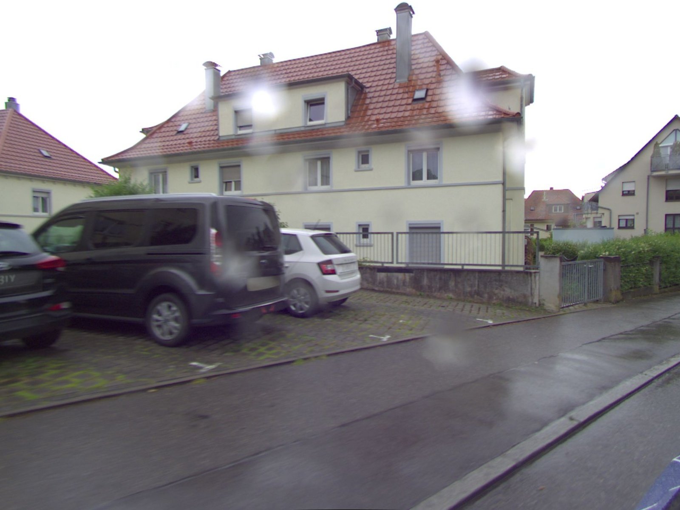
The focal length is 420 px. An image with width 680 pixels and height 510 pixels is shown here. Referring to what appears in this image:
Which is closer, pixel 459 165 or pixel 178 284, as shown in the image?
pixel 178 284

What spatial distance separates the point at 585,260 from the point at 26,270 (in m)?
11.2

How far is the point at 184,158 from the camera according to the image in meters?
19.2

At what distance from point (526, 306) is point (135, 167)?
18794 mm

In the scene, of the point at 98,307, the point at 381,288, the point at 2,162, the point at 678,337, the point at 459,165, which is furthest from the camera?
the point at 2,162

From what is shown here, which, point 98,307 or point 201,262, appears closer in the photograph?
point 201,262

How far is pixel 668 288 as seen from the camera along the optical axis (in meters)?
13.6

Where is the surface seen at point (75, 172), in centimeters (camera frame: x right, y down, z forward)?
(-1746, -522, 2818)

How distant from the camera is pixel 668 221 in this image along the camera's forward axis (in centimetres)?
3383

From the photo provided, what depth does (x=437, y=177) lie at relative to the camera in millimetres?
14833

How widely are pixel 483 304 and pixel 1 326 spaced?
8121mm

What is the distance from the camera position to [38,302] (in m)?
4.34

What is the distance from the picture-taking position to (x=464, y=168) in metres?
14.3

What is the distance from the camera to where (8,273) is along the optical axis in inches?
162

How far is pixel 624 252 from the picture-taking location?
11.8 meters

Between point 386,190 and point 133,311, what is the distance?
11.4 metres

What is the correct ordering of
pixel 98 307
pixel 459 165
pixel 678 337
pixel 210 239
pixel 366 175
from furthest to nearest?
1. pixel 366 175
2. pixel 459 165
3. pixel 678 337
4. pixel 98 307
5. pixel 210 239

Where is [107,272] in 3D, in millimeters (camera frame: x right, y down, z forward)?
(-2897, 210, 5322)

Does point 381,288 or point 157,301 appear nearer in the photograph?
point 157,301

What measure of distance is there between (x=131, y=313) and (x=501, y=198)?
39.1 ft

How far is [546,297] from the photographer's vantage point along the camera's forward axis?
30.7ft

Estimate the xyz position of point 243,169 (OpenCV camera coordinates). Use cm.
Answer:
(-411, -350, 1799)

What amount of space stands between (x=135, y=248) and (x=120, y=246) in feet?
1.02
